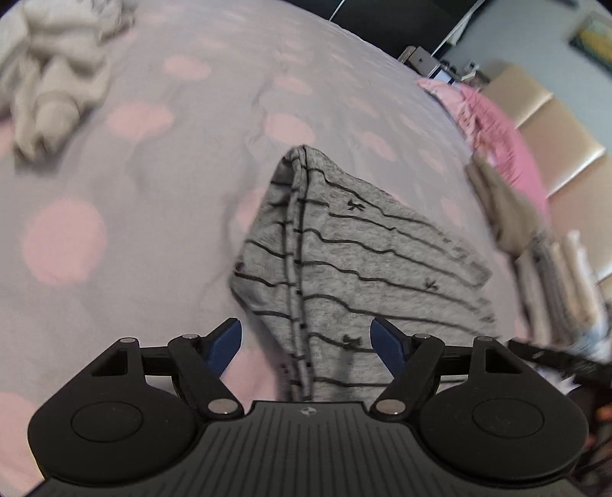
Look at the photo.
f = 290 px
Prompt: Tell me how far into the scene the pink pillow located at <505, 133> sits, measured from the camera. Answer in m. Leave out the unit.
Response: 0.813

Prompt: Tell me how far into the scene pixel <466, 262> sits, measured from the camera. Answer in m. Leave out the unit.
Response: 0.295

Prompt: Tell me how far into the scene pixel <465, 153> sits, measured from the camera. Answer in m. Leave out the unit.
Response: 0.763

